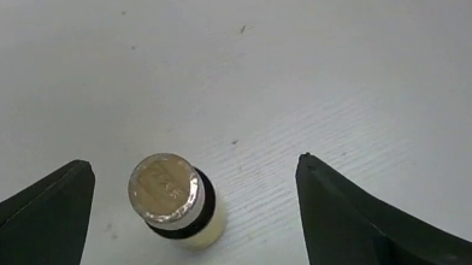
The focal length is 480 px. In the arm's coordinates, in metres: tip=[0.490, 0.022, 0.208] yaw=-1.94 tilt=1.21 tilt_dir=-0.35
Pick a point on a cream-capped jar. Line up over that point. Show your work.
Cream-capped jar: pixel (173, 196)
Going straight down, the gripper lands at: (203, 188)
Gap right in the picture ≈ -0.011 m
Gap up in the picture ≈ -0.003 m
Picture right, in the arm's axes = (cos(yaw), sin(yaw)) = (cos(-1.94), sin(-1.94)) = (-0.361, -0.933)
Picture up, in the arm's axes = (-sin(yaw), cos(yaw)) = (0.933, -0.361)
Move = gap right · picture right + gap up · picture up = -0.011 · (-0.361, -0.933) + (-0.003) · (0.933, -0.361) = (0.001, 0.011) m
Target = tip + move = (0.490, 0.022) + (0.001, 0.011) = (0.491, 0.033) m
Length of the move = √(0.001² + 0.011²) = 0.011 m
Already lined up (within 0.02 m)? 0.011 < 0.02, so yes
